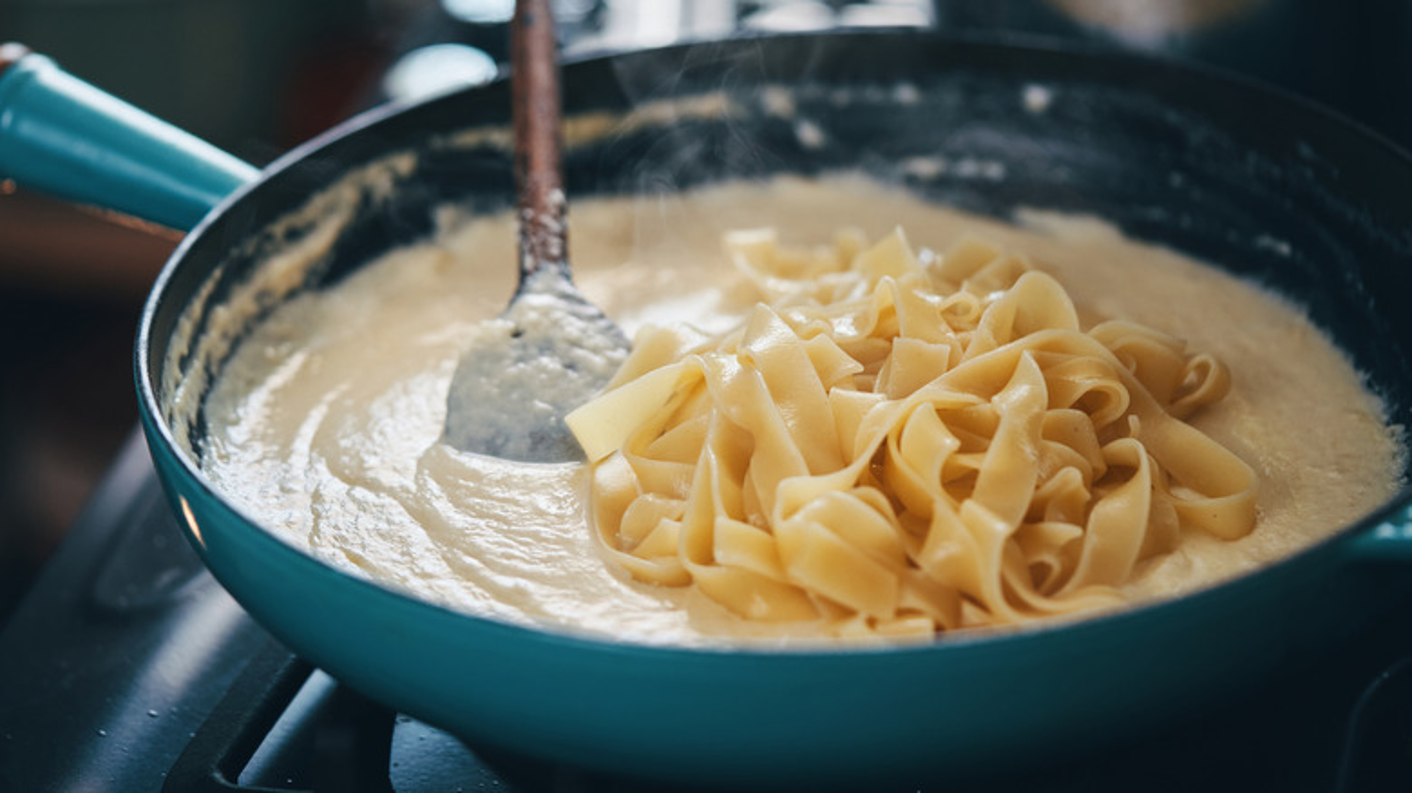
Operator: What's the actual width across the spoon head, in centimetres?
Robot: 4.3 centimetres
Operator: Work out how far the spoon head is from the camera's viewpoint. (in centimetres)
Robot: 46.2 centimetres
